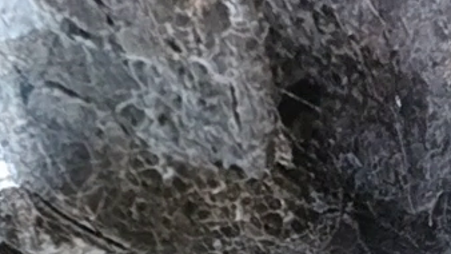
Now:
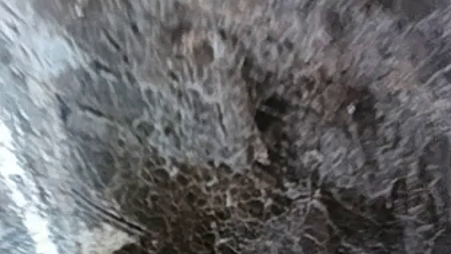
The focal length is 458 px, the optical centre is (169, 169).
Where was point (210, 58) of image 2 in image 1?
[224, 23]
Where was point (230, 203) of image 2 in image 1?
[240, 217]
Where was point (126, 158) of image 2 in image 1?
[105, 153]
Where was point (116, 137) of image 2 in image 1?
[93, 124]
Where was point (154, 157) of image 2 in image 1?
[143, 153]
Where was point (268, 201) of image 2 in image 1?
[289, 215]
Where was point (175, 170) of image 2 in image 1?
[170, 171]
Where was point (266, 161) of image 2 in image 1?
[289, 163]
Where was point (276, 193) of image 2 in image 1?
[300, 205]
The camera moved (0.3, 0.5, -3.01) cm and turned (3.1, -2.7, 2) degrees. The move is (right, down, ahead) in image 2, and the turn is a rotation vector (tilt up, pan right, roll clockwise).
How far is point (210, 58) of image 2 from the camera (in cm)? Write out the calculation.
Match in image 1: (224, 23)
Lens distortion: too large to triangulate
Depth by eye ≈ 11.4 cm
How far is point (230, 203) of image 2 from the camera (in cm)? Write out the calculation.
Match in image 1: (240, 217)
Lens distortion: small
Corrected for the turn = (240, 217) rotated by (-3.1, 2.7, -2) degrees = (265, 240)
Shift in y = 240 - 203 = 37 px
Pixels from centre = 240 - 169 = 71 px
Depth = (focal length × move down - pixels from centre × move ahead) / shift = (458 × 0.5 - 71 × (-3.01)) / 37 = (229 - (-213.71)) / 37 = 442.71 / 37 = 12.0 cm
